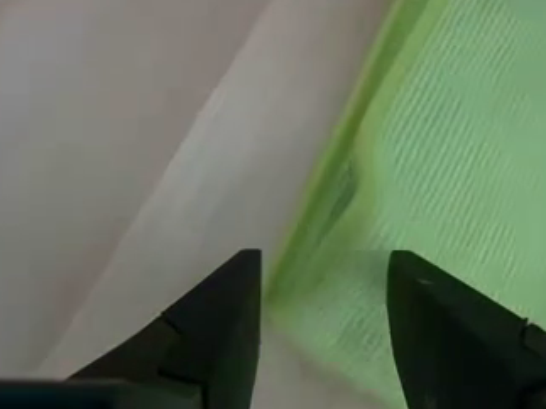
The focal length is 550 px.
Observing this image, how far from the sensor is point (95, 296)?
11.2cm

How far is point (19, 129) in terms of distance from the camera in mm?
111

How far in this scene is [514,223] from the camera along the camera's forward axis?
0.482 feet

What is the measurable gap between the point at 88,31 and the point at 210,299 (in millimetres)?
71

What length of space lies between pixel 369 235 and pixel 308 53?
0.047 m

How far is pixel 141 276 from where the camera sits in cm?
11.6

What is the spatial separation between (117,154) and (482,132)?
9.5 cm

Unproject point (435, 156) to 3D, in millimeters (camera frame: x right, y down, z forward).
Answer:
(42, -13, 141)

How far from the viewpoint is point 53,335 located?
109mm

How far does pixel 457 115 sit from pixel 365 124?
2.8cm

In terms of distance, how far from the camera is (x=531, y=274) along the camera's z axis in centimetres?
14.7

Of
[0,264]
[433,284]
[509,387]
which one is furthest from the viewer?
[0,264]

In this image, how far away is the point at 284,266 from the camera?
0.413 feet

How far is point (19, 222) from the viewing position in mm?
109

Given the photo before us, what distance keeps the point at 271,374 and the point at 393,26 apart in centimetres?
9.2

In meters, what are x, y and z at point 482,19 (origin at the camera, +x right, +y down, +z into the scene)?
(0.059, -0.052, 0.150)

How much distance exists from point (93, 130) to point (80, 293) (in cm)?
3.4

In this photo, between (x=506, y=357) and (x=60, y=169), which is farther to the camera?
(x=60, y=169)

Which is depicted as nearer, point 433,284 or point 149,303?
point 433,284

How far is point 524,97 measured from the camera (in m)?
0.153

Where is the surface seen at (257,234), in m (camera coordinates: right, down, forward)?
(-0.003, 0.007, 0.125)

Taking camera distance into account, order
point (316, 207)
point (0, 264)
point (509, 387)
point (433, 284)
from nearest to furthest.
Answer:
1. point (509, 387)
2. point (433, 284)
3. point (0, 264)
4. point (316, 207)

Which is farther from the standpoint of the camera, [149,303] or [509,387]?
[149,303]
